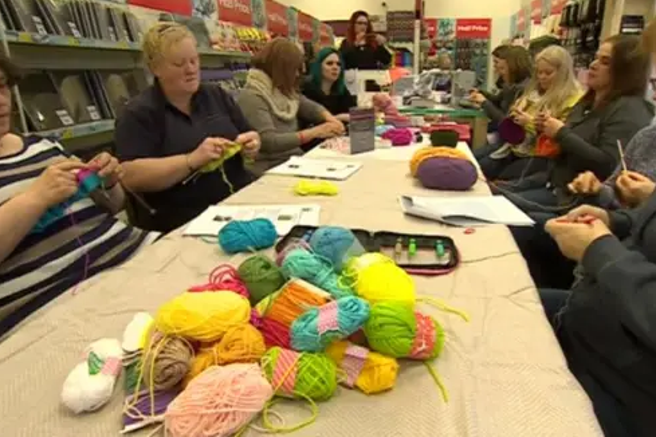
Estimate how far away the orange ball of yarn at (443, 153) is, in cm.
162.3
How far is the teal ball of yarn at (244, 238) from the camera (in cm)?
103.7
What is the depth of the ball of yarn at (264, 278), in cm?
74.7
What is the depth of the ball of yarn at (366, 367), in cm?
61.2
